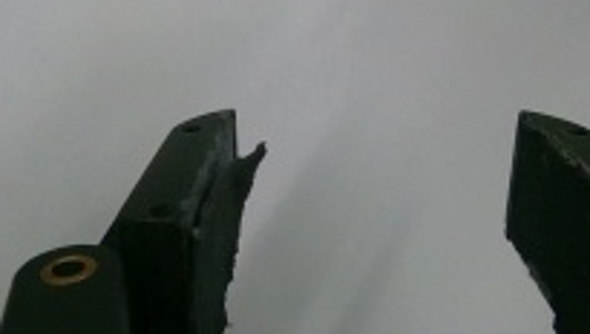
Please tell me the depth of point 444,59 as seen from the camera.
21.9 centimeters
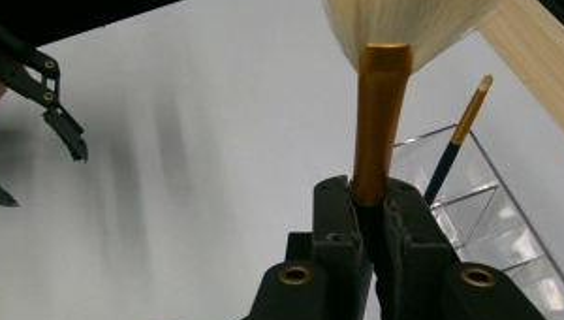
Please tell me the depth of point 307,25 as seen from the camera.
45.2 centimeters
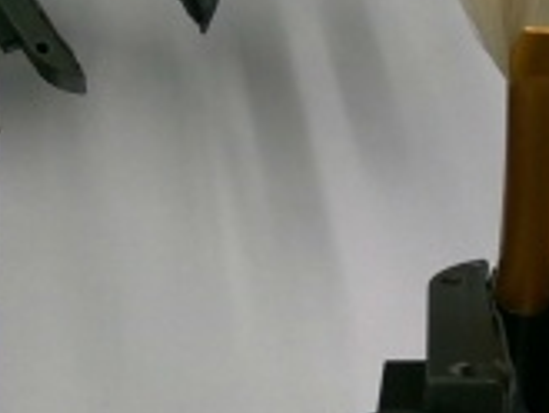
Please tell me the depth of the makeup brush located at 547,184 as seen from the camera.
8.2 centimeters
